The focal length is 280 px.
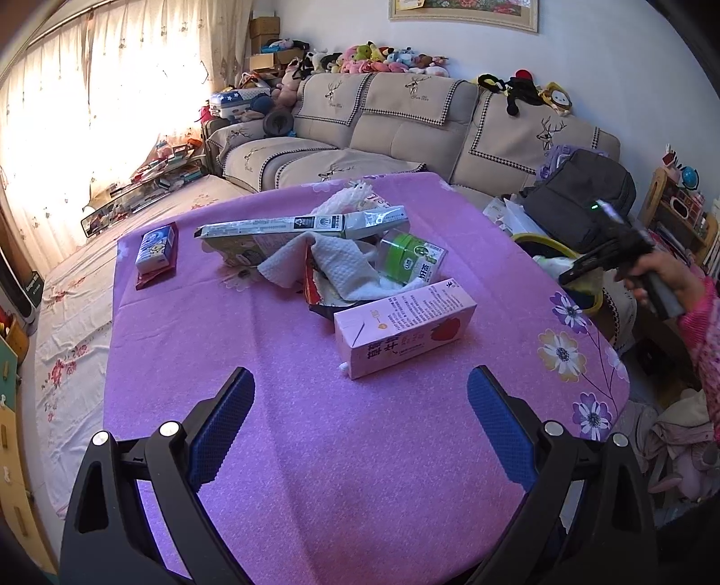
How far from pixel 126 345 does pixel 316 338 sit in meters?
0.231

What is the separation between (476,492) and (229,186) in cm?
215.9

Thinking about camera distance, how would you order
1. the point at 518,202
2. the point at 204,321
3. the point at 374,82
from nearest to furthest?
the point at 204,321
the point at 518,202
the point at 374,82

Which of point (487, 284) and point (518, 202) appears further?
point (518, 202)

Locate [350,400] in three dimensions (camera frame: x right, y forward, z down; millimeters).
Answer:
(-6, 217, 85)

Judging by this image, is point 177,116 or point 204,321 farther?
point 177,116

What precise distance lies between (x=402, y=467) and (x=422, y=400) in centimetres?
6.1

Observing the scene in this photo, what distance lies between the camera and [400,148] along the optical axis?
4.448ft

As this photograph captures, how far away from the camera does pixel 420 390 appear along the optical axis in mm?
224

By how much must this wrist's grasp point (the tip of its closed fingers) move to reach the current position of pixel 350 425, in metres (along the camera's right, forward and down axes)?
(-0.005, 0.071, 0.066)

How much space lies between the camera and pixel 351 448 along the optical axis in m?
0.188

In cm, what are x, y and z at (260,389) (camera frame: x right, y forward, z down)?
(-8.3, 21.8, 7.9)

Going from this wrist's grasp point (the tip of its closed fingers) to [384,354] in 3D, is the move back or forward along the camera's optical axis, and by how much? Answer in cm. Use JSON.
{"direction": "forward", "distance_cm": 9.3}

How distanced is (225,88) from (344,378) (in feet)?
9.757

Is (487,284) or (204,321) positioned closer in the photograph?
(204,321)

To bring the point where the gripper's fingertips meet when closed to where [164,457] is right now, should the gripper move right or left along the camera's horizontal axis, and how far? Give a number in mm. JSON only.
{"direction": "left", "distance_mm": 52}

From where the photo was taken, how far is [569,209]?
66.7 cm

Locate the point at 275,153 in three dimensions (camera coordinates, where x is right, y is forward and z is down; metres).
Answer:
(-0.481, 1.426, -0.843)

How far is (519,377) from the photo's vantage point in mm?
230

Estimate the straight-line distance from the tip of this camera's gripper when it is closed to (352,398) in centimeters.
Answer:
10.1

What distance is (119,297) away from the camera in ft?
0.949

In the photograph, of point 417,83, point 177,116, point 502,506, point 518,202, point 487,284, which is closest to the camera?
point 502,506

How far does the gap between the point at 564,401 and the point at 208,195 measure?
214.7 cm

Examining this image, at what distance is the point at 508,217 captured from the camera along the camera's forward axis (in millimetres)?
758

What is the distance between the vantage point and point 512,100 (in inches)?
36.00

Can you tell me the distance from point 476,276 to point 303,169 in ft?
3.848

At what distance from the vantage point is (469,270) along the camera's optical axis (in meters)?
0.337
